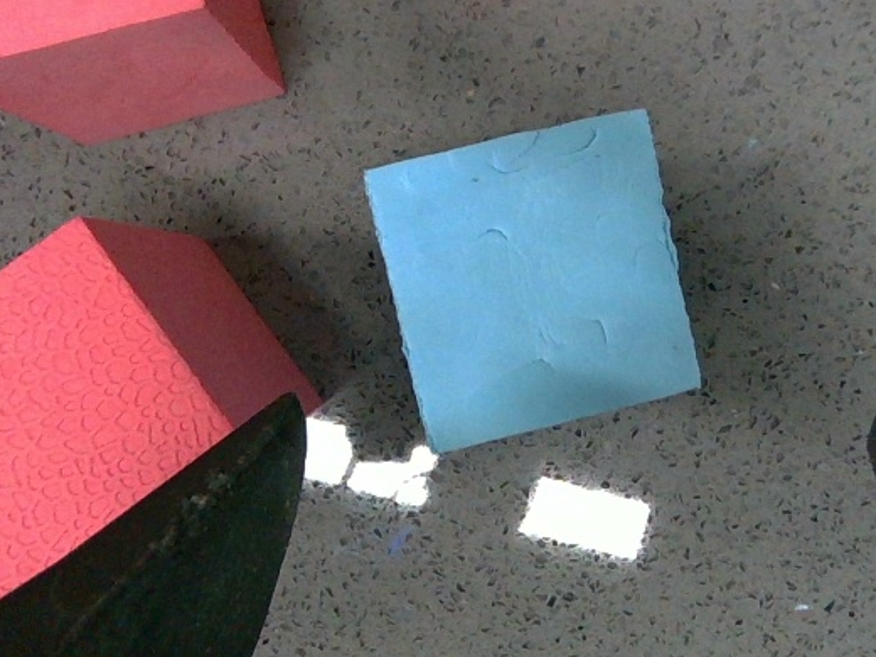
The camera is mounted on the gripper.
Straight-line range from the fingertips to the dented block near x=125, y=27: 4.6 inches.
